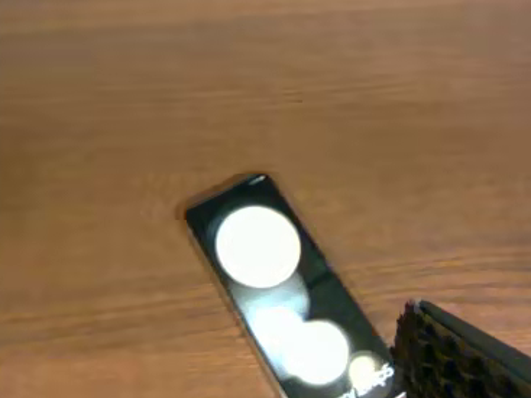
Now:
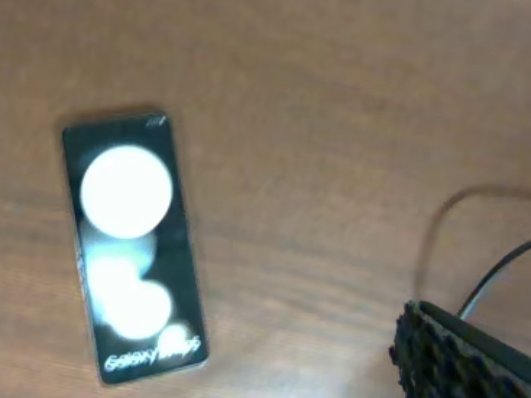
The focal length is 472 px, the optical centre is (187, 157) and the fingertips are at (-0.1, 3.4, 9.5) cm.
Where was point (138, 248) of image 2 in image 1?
[289, 292]
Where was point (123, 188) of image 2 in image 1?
[254, 243]
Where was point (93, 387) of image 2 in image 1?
out of view
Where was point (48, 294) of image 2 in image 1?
[224, 367]
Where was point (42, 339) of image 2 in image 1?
out of view
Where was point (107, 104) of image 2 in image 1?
[211, 184]
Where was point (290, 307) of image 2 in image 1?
[459, 305]
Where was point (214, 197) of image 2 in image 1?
[336, 227]
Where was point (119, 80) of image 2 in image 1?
[213, 161]
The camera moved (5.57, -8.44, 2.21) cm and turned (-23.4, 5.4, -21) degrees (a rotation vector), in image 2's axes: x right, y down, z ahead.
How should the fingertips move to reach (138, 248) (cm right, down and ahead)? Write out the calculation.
Same point in image 1: (289, 292)
Lens distortion: small
Without the rotation = (289, 292) rotated by (23.4, -5.4, 21) degrees = (223, 117)
Disparity in y = 117 - 248 = -131 px
Pixels from centre = 117 - 157 = -40 px
Depth = (focal length * move down - pixels from centre * move ahead) / disparity = (472 * (-8.44) - (-40) * 2.21) / (-131) = (-3983.68 - (-88.4)) / (-131) = -3895.28 / (-131) = 29.7 cm
Right of the camera = (x - centre x) * depth / focal length = (138 - 187) * 29.7 / 472 = -3.1 cm
Down from the camera = (y - centre y) * depth / focal length = (248 - 157) * 29.7 / 472 = 5.7 cm
Offset = (right, down, depth) - fingertips = (-3.1, 5.7, 29.7) - (-0.1, 3.4, 9.5) = (-3.0, 2.3, 20.2) cm
Would closing now pinch that exact spot? no
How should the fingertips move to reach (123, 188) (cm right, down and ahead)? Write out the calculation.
Same point in image 1: (254, 243)
Lens distortion: small
Without the rotation = (254, 243) rotated by (23.4, -5.4, 21) degrees = (210, 62)
Disparity in y = 62 - 188 = -126 px
Pixels from centre = 62 - 157 = -95 px
Depth = (focal length * move down - pixels from centre * move ahead) / disparity = (472 * (-8.44) - (-95) * 2.21) / (-126) = (-3983.68 - (-209.95)) / (-126) = -3773.73 / (-126) = 30.0 cm
Right of the camera = (x - centre x) * depth / focal length = (123 - 187) * 30.0 / 472 = -4.1 cm
Down from the camera = (y - centre y) * depth / focal length = (188 - 157) * 30.0 / 472 = 2.0 cm
Offset = (right, down, depth) - fingertips = (-4.1, 2.0, 30.0) - (-0.1, 3.4, 9.5) = (-4.0, -1.4, 20.5) cm
Would closing now pinch that exact spot? no
